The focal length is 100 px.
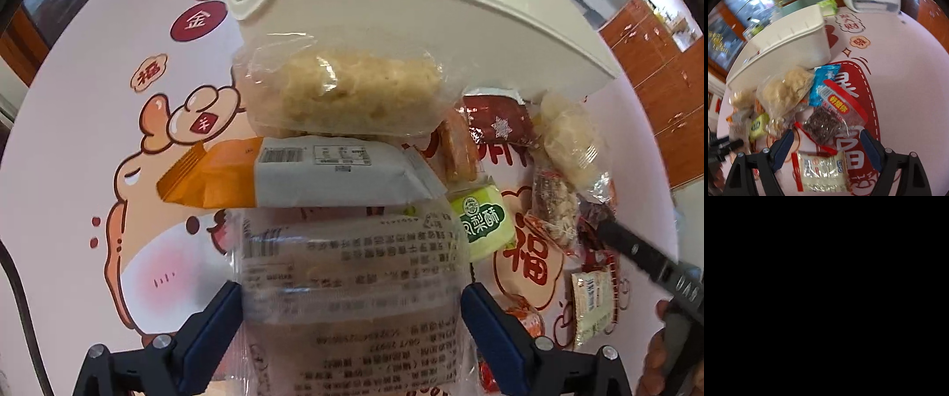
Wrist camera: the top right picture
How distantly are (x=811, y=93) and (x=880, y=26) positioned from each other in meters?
0.311

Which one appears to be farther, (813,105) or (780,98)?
(813,105)

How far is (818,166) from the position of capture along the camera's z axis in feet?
0.353

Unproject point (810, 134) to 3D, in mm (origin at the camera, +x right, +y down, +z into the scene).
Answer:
(-23, 48, 122)

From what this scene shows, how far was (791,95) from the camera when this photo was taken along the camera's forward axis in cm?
13.1

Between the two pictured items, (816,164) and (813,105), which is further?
(813,105)

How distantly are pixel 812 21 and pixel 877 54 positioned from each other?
260mm

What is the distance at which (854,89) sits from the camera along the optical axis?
15.8 centimetres

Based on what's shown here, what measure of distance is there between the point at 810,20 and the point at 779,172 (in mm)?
437

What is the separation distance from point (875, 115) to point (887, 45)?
0.580 ft

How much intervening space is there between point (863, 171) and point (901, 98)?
0.128m

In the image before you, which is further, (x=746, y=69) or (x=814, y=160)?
(x=746, y=69)

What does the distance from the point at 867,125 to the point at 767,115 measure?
0.181 m

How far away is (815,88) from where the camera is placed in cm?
15.0

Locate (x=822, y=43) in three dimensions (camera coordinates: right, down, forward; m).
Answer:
(-0.009, -0.088, 0.142)

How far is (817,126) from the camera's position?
125 mm

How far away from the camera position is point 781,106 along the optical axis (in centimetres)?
12.1

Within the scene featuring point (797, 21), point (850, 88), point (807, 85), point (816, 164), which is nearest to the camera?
point (816, 164)

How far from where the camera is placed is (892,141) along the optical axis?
0.111 meters

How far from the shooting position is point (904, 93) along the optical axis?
0.435 ft

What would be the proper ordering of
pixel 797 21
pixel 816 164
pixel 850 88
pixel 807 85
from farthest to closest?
pixel 797 21, pixel 850 88, pixel 807 85, pixel 816 164

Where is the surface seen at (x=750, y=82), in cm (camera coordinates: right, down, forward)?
(-19.2, -4.1, 18.7)

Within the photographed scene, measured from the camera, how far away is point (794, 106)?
139 mm
